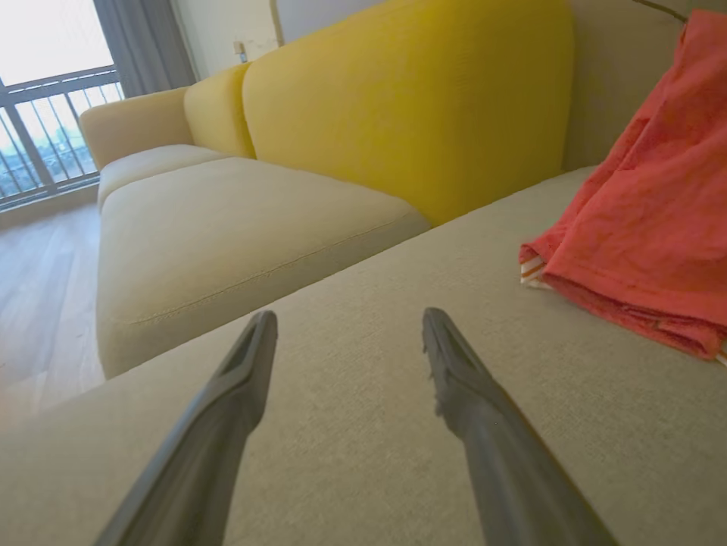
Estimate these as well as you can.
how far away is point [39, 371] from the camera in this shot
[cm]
97.6 centimeters.
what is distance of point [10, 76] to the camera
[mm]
I'd estimate 2554 millimeters.
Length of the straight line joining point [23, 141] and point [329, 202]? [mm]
Straight line: 3440 millimeters.
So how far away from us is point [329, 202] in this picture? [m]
Its depth is about 0.697 meters.
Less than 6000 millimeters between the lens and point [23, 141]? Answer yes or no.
Yes.
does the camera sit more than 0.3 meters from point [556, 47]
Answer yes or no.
Yes.
